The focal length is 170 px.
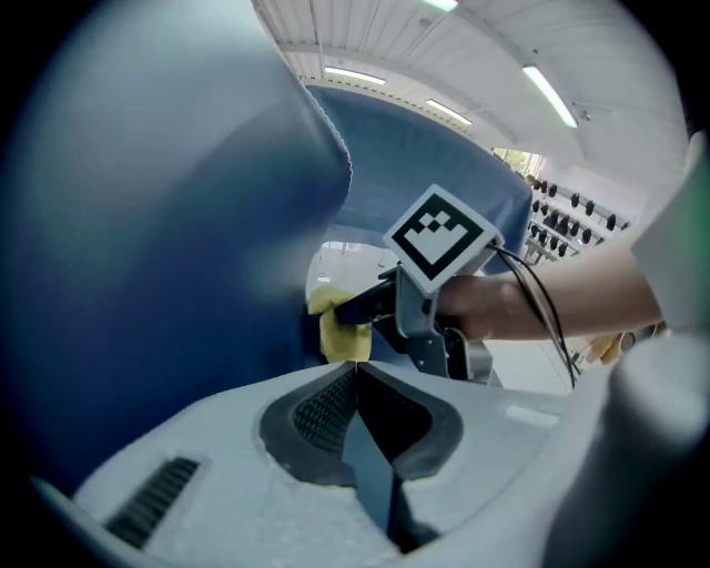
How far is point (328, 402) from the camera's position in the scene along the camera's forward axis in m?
0.076

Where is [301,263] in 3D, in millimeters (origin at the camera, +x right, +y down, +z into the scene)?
(-61, -20, 181)

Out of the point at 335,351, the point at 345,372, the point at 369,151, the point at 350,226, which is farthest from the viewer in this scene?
the point at 350,226

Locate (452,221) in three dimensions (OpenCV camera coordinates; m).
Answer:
(0.067, -0.042, 0.104)

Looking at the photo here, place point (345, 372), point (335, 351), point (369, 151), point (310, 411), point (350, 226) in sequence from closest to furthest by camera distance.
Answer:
point (310, 411) → point (345, 372) → point (335, 351) → point (369, 151) → point (350, 226)

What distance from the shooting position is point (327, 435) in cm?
7.2

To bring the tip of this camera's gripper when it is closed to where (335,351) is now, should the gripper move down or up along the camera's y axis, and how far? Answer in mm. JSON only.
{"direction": "down", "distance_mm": 34}

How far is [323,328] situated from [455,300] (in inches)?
6.11

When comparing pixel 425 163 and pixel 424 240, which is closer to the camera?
pixel 424 240

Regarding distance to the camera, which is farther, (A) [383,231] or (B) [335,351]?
(A) [383,231]

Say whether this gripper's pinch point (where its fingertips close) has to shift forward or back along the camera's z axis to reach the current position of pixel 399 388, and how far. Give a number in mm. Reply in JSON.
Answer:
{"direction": "back", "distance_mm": 39}

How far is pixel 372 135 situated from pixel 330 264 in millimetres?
983

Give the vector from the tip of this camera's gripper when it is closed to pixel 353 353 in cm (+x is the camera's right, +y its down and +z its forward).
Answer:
(-1.2, 3.8, 9.2)

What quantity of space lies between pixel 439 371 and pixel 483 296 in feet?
0.235

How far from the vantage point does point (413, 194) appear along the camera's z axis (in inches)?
12.04

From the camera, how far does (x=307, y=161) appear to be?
131 millimetres

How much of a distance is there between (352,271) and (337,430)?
3.648ft

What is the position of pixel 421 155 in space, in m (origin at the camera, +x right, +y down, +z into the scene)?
(0.120, -0.232, 0.255)

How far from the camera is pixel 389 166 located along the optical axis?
26.8 centimetres

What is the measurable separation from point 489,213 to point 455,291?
1.245 feet

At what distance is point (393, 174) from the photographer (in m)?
0.278

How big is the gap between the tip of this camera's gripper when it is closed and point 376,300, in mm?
61

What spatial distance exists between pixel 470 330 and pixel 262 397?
0.153m

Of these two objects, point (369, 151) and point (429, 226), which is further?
point (369, 151)

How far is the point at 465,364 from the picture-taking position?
4.59 inches

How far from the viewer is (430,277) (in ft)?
0.358

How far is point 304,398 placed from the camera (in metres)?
0.062
